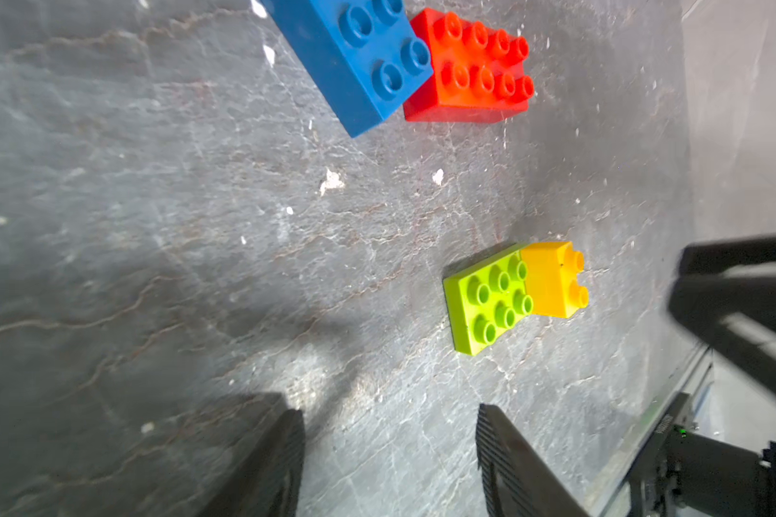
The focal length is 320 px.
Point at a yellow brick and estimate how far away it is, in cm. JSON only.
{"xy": [550, 281], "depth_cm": 15.1}
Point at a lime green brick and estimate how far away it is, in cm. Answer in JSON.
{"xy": [481, 303], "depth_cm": 13.3}
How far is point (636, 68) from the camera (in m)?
0.333
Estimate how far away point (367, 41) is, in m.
0.092
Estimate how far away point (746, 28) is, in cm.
47.2
